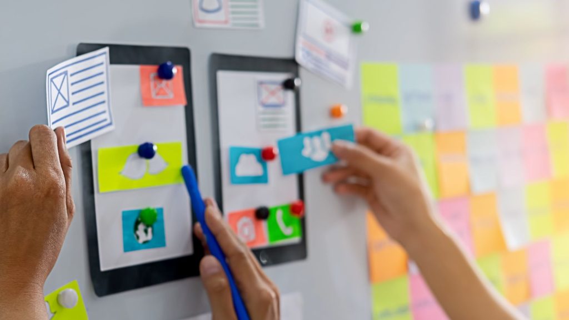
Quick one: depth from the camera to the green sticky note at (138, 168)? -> That's 80.3 centimeters.
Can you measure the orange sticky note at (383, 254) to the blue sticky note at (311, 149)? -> Roughly 17.6 centimeters in a straight line.
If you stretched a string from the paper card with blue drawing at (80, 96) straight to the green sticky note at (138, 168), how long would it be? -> Close to 9.2 centimeters.
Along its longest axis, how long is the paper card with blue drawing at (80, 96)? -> It measures roughly 8.6 centimeters.
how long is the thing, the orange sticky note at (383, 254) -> Around 8.5 centimeters long.
